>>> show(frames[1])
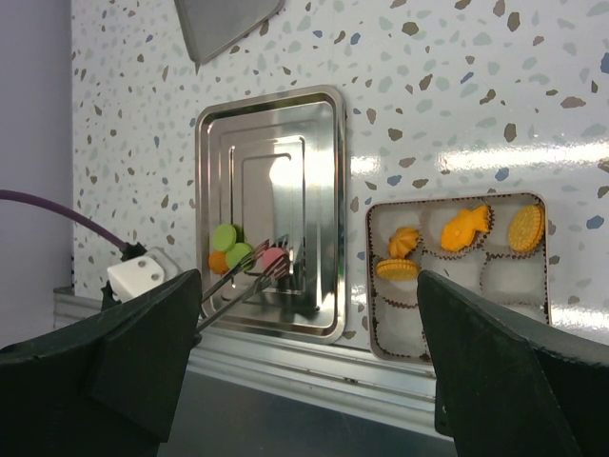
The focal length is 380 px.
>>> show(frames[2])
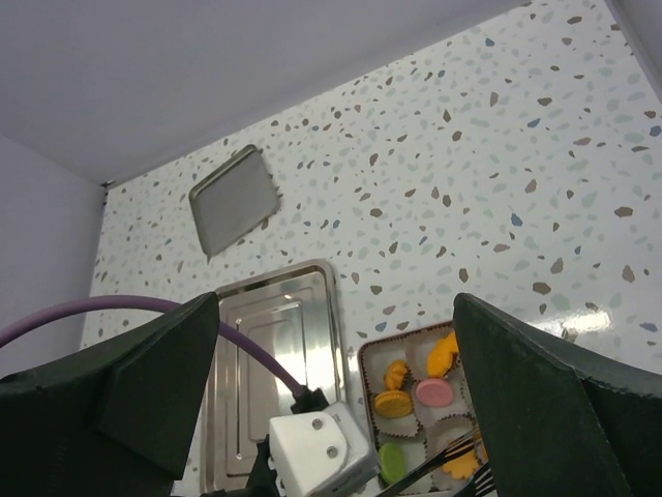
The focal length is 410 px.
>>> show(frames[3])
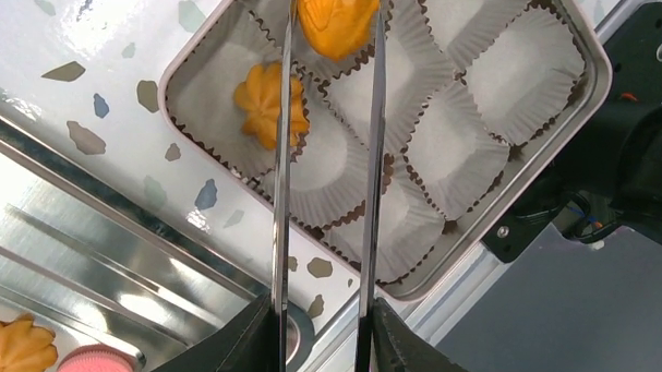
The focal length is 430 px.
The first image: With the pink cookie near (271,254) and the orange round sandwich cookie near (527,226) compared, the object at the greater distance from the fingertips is the pink cookie.
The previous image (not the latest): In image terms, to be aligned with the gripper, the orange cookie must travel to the left.
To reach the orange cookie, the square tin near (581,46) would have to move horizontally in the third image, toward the left.
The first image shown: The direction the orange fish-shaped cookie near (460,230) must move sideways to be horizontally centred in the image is left.
